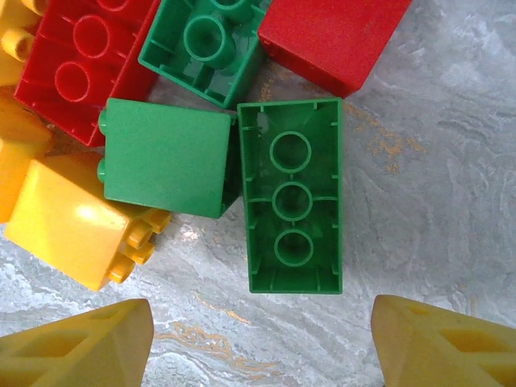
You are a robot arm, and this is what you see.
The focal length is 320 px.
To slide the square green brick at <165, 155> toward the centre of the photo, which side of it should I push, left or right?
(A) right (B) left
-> (B) left
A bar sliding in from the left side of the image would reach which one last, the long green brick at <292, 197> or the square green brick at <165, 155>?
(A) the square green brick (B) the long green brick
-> (B) the long green brick
